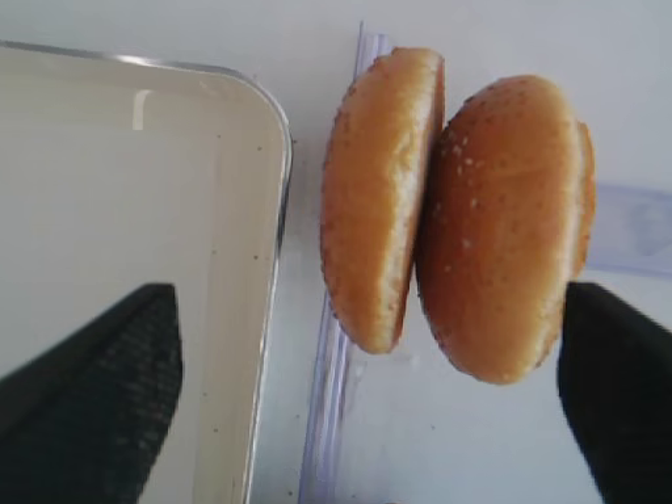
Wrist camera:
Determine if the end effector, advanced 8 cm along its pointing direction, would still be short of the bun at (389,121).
no

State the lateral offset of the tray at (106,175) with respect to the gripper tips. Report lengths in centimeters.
left: 10

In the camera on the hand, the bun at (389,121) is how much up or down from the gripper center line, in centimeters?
up: 3

